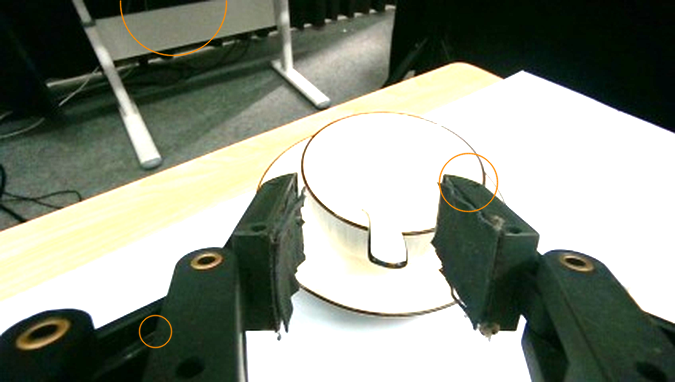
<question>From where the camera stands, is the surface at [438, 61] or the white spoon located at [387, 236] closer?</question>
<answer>white spoon located at [387, 236]</answer>
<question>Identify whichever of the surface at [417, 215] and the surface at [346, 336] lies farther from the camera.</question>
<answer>surface at [417, 215]</answer>
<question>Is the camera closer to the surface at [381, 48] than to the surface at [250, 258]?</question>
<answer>No</answer>
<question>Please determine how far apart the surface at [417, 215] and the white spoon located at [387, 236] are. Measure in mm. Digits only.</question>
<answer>101</answer>
